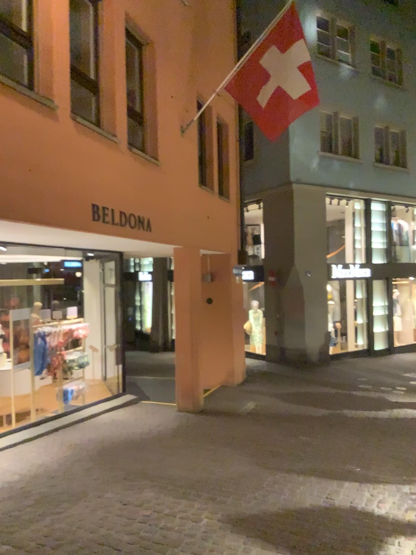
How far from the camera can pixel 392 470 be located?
179 inches

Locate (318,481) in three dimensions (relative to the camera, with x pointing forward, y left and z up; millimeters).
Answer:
(4281, -1026, -1932)

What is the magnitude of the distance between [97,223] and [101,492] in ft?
8.09

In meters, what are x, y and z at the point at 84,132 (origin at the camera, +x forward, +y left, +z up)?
(4.62, 1.22, 1.38)

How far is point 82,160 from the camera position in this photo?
4555 mm

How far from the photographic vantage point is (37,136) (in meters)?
3.93

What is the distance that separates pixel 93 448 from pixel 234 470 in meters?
1.56

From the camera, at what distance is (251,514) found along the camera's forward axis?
12.0 feet

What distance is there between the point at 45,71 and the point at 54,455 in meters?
3.72

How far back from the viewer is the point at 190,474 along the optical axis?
434 cm

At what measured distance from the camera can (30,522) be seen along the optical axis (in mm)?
3348

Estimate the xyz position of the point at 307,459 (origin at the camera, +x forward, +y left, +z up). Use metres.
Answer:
(4.78, -1.04, -1.94)

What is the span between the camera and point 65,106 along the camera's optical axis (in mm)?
4320

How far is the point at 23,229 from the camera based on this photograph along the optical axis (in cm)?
403

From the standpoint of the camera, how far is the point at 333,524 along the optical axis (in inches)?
138
